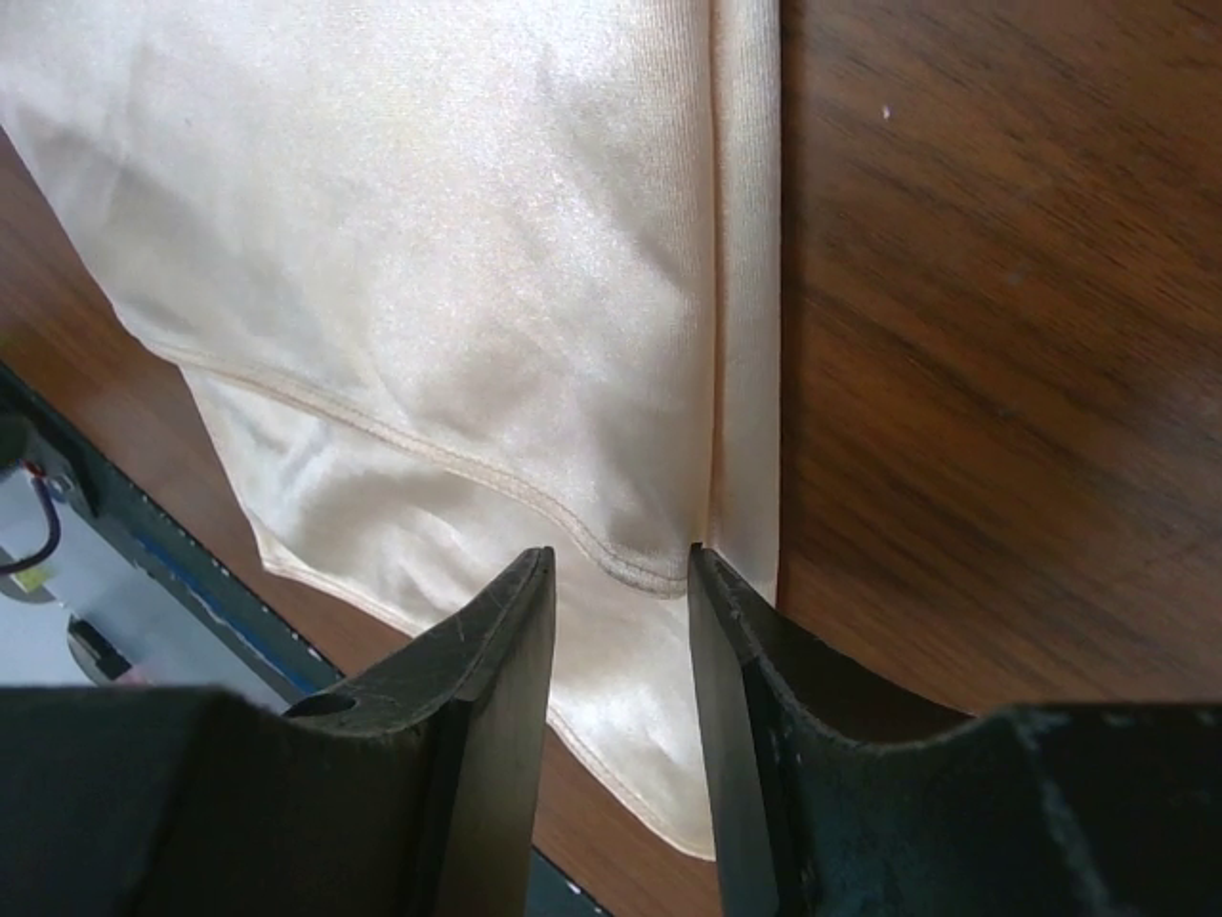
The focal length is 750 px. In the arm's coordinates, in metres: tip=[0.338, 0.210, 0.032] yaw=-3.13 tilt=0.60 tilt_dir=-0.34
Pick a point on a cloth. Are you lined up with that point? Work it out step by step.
Cloth: at (443, 249)
Where the gripper would land if it went straight down: (653, 523)
Offset right in the picture ≈ -0.055 m
Offset up in the picture ≈ 0.046 m
Picture right, in the arm's axes = (cos(yaw), sin(yaw)) = (cos(-3.13), sin(-3.13)) = (-1.000, -0.012)
Picture up, in the arm's axes = (-sin(yaw), cos(yaw)) = (0.012, -1.000)
Move = offset right × picture right + offset up × picture up = -0.055 × (-1.000, -0.012) + 0.046 × (0.012, -1.000) = (0.056, -0.045) m
New position = tip + move = (0.338, 0.210) + (0.056, -0.045) = (0.394, 0.165) m
Distance to move = √(0.056² + (-0.045)²) = 0.072 m
Lined up (within 0.02 m)? 0.072 ≥ 0.02, so no
